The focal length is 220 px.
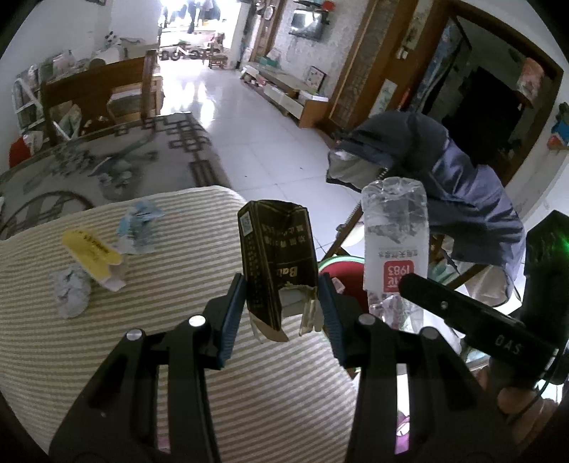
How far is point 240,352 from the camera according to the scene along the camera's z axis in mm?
226

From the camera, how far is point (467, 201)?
354mm

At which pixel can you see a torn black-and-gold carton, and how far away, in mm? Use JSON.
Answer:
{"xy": [277, 263], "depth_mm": 119}

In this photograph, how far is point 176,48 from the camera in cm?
335.3

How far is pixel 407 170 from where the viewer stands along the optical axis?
459 millimetres

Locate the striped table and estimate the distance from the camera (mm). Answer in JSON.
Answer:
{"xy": [181, 285], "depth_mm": 259}

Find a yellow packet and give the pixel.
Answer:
[92, 253]

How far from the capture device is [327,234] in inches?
55.65

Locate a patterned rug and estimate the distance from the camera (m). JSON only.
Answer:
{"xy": [106, 160], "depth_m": 0.363}

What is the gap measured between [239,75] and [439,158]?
429.3 cm

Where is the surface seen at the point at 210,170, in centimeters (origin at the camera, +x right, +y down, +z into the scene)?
(-14.8, -10.8, 41.7)

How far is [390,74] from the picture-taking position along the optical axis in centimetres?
154.9

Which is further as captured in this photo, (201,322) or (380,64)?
(380,64)

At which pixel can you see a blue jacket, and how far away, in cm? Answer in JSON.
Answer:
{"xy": [455, 192], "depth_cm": 36.1}

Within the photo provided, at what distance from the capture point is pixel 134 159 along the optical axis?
38.6 centimetres

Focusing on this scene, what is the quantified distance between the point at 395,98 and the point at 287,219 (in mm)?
2155

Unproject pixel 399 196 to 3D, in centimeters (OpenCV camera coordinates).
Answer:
(8.5, -2.0, 14.3)

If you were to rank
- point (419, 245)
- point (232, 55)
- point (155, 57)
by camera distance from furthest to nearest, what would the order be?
point (232, 55) → point (155, 57) → point (419, 245)

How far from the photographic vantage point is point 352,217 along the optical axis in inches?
24.67

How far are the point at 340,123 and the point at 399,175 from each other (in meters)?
2.052

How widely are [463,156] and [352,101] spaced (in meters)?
2.023

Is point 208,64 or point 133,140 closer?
point 133,140
